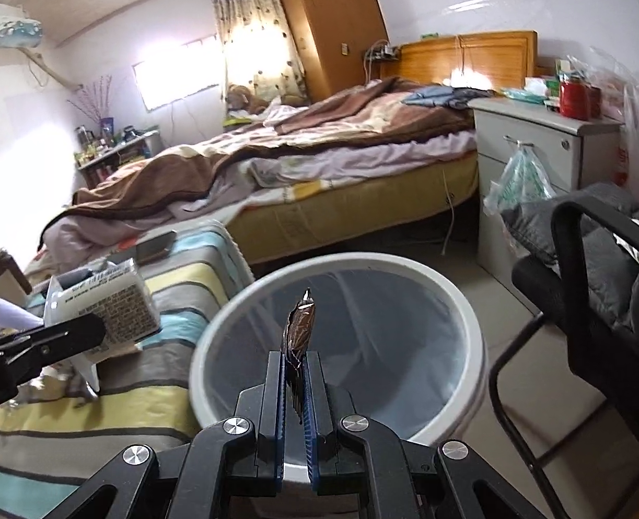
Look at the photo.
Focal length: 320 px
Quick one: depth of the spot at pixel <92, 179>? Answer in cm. 232.4 centimeters.
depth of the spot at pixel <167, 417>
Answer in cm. 21.5 centimeters.
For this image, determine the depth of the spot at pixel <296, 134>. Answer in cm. 147.7 centimeters.
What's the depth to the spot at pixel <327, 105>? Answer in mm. 1696 millimeters.
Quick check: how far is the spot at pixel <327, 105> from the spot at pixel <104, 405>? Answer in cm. 180.5 centimeters.
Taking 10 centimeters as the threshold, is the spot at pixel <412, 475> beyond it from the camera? No.
